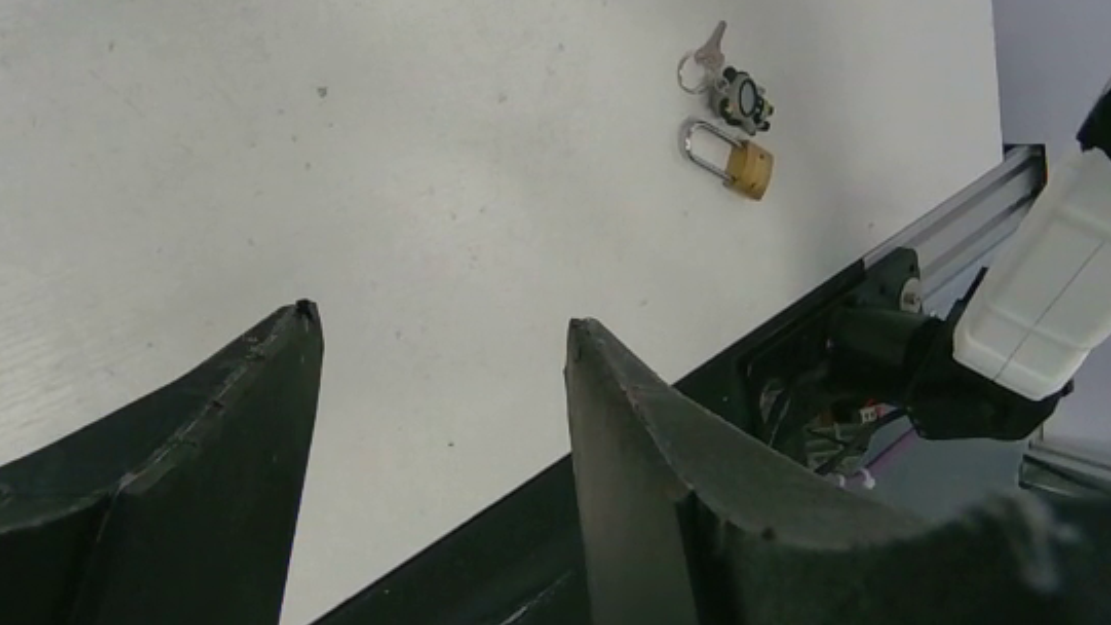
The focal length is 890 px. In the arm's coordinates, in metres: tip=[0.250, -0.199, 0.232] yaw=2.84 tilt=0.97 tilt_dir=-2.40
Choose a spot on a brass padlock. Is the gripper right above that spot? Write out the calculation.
Brass padlock: at (744, 175)
Where the gripper would land: (104, 227)
Gap right in the image ≈ 0.356 m
Gap up in the image ≈ 0.015 m
Image right, in the arm's axes = (cos(yaw), sin(yaw)) = (cos(2.84), sin(2.84)) = (-0.955, 0.297)
Image up, in the arm's axes = (-sin(yaw), cos(yaw)) = (-0.297, -0.955)
Move = gap right * image right + gap up * image up = 0.356 * (-0.955, 0.297) + 0.015 * (-0.297, -0.955) = (-0.344, 0.091) m
Goal = tip + move = (0.250, -0.199) + (-0.344, 0.091) = (-0.094, -0.108) m
Length of the move = sqrt((-0.344)^2 + 0.091^2) = 0.356 m
Lined up (within 0.02 m)? 0.356 >= 0.02, so no
